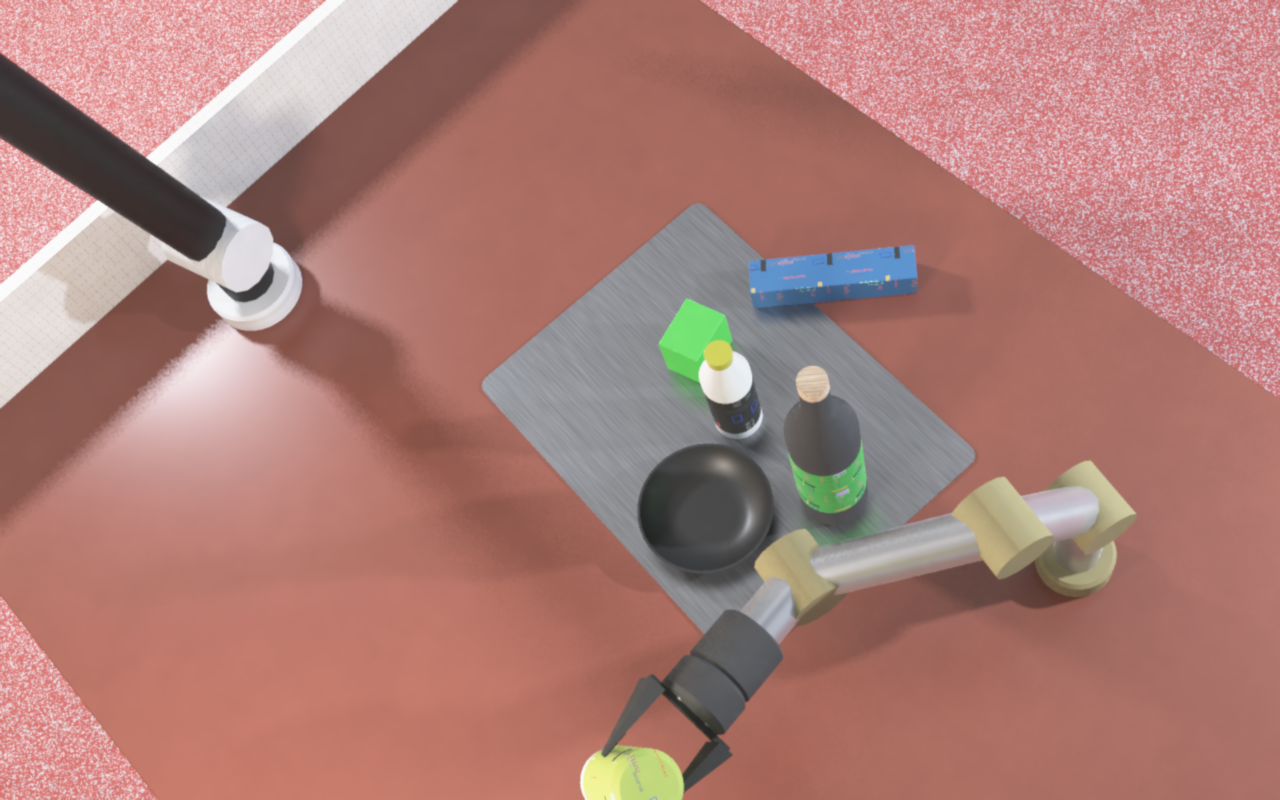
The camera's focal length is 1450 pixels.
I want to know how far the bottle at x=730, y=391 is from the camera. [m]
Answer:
The camera is separated from the bottle at x=730, y=391 by 1.57 metres.
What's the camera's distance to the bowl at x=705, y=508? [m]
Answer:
The bowl at x=705, y=508 has a depth from the camera of 1.65 metres.
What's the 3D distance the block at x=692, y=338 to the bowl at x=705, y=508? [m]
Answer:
The vector from the block at x=692, y=338 to the bowl at x=705, y=508 has a length of 0.19 metres.
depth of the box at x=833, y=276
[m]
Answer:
The camera sees the box at x=833, y=276 at a depth of 1.70 metres.
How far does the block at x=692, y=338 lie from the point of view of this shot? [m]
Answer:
From the lens, the block at x=692, y=338 is about 1.67 metres away.
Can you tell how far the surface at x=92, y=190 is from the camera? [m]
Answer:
Measured from the camera, the surface at x=92, y=190 is 1.54 metres away.
